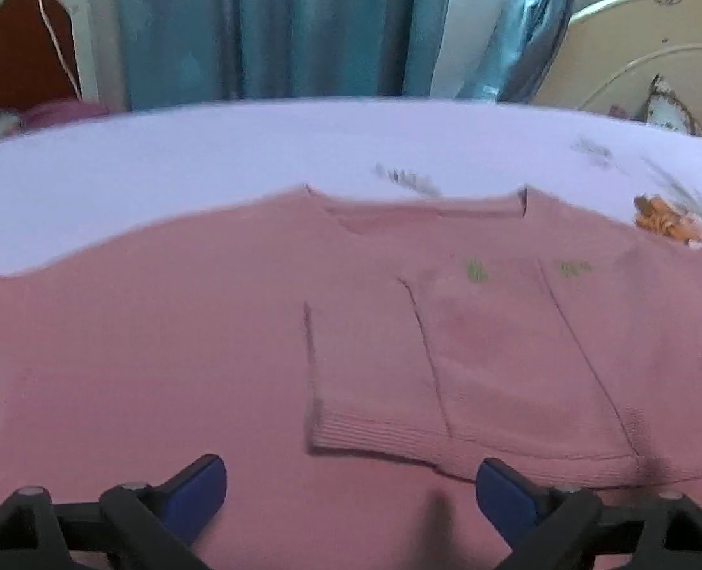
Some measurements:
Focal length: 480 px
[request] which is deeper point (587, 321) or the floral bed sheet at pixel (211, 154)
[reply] The farther one is the floral bed sheet at pixel (211, 154).
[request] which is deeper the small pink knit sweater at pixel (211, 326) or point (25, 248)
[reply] The farther one is point (25, 248).
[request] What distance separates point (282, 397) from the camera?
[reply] I'd estimate 19.9 centimeters.
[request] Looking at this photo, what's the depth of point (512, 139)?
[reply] The camera is 43.9 centimeters from point (512, 139).
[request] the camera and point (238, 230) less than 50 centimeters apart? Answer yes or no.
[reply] yes
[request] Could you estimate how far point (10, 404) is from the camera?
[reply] 18.1 centimeters or so.
